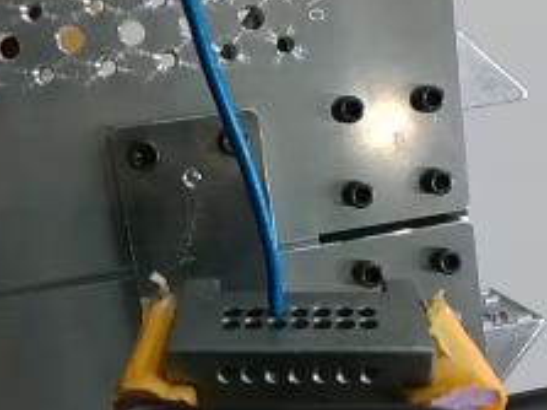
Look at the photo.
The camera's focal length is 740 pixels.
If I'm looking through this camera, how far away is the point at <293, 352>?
Around 0.117 m
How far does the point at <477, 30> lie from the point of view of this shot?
Around 0.295 m
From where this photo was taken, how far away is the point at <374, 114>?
Around 0.262 m
